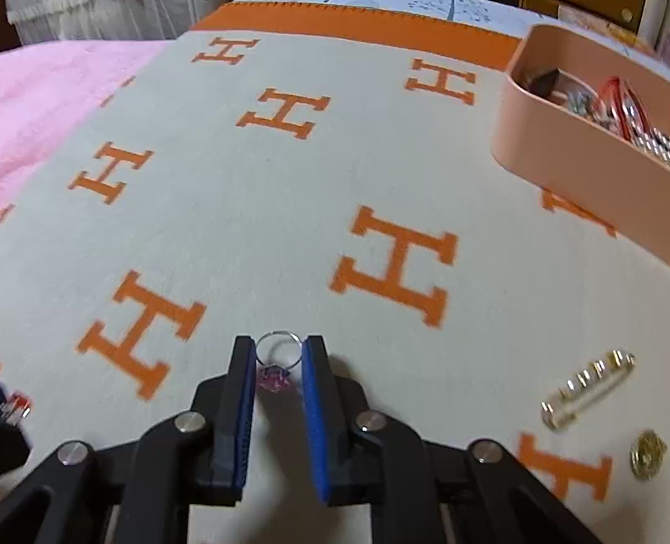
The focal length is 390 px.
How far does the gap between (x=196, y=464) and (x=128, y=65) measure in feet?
2.285

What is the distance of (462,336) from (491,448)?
0.214 ft

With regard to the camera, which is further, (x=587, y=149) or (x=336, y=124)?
(x=336, y=124)

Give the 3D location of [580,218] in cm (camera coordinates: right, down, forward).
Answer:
(12.5, -2.4, 16.4)

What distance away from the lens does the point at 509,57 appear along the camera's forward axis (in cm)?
24.8

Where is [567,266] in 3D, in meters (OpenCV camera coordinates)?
(0.105, -0.001, 0.150)

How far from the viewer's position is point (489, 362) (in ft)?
0.431

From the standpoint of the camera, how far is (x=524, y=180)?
178 millimetres

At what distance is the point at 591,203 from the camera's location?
16.1 centimetres

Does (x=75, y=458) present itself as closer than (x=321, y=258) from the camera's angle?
Yes

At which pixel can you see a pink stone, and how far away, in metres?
[276,361], 0.133 metres

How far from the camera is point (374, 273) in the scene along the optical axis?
6.02 inches

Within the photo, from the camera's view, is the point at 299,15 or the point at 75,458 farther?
the point at 299,15

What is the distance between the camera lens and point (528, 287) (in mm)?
147

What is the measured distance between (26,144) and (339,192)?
0.588 metres

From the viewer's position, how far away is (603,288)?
0.470ft

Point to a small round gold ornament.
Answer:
(647,452)

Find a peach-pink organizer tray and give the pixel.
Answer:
(616,185)

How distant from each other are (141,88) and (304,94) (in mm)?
137

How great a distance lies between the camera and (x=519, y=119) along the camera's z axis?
0.156 meters
